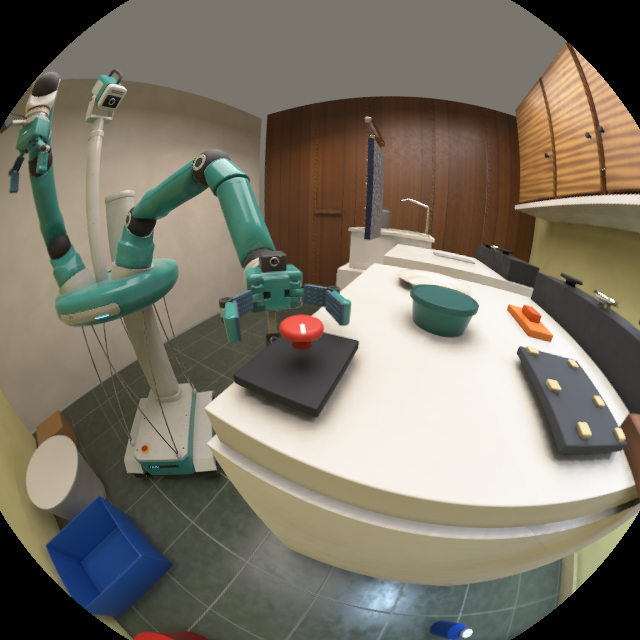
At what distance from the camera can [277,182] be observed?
2.440 meters

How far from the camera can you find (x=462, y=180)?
161.6 cm

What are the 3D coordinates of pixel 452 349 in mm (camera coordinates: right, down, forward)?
(162, 36, 241)

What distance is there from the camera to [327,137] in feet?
6.446

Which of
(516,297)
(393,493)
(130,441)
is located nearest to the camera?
(393,493)

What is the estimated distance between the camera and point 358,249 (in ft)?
4.776

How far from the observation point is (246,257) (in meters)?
0.390

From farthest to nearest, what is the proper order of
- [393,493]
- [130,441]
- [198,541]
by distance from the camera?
[130,441] → [198,541] → [393,493]

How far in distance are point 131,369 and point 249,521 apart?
162.1cm

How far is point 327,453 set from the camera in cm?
12.9

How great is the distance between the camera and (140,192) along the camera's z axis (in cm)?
126.4

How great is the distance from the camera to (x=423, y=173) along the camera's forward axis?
69.43 inches

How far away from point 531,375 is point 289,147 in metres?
3.029

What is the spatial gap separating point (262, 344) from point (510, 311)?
1.851 metres

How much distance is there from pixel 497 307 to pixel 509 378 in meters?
0.281

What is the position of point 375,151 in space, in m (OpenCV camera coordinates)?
(0.260, -0.790, 0.825)

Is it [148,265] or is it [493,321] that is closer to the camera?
[493,321]

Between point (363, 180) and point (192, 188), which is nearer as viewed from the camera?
point (192, 188)

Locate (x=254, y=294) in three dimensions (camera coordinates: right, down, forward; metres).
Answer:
(-0.077, -0.030, 0.257)

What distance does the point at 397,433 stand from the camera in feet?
0.464

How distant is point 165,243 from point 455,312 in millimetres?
2281

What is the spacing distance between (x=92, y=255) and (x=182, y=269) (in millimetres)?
1664

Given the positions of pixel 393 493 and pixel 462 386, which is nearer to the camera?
pixel 393 493
